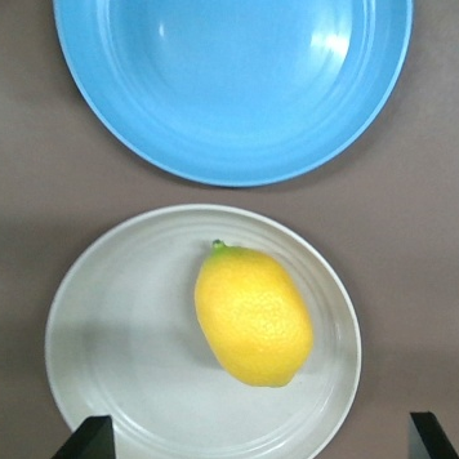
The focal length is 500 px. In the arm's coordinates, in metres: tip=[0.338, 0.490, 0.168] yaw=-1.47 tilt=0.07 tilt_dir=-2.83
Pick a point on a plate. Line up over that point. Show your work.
Plate: at (125, 373)
Spot straight below the gripper: (271, 312)
Error right in the image ≈ -0.099 m
Error up in the image ≈ -0.058 m
Image right, in the arm's axes = (cos(yaw), sin(yaw)) = (cos(-1.47), sin(-1.47)) = (0.101, -0.995)
Image up, in the arm's axes = (-sin(yaw), cos(yaw)) = (0.995, 0.101)
Move = error right × image right + error up × image up = -0.099 × (0.101, -0.995) + (-0.058) × (0.995, 0.101) = (-0.068, 0.093) m
New position = tip + move = (0.338, 0.490) + (-0.068, 0.093) = (0.270, 0.583) m
Distance to move = √((-0.068)² + 0.093²) = 0.115 m
Lined up before moving (within 0.02 m)? 0.115 ≥ 0.02, so no
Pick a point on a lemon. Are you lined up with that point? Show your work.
Lemon: at (253, 316)
Spot straight below the gripper: (271, 312)
Error right in the image ≈ -0.009 m
Error up in the image ≈ -0.001 m
Image right, in the arm's axes = (cos(yaw), sin(yaw)) = (cos(-1.47), sin(-1.47)) = (0.101, -0.995)
Image up, in the arm's axes = (-sin(yaw), cos(yaw)) = (0.995, 0.101)
Move = error right × image right + error up × image up = -0.009 × (0.101, -0.995) + (-0.001) × (0.995, 0.101) = (-0.002, 0.009) m
New position = tip + move = (0.338, 0.490) + (-0.002, 0.009) = (0.336, 0.499) m
Distance to move = √((-0.002)² + 0.009²) = 0.009 m
Lined up (within 0.02 m)? 0.009 < 0.02, so yes
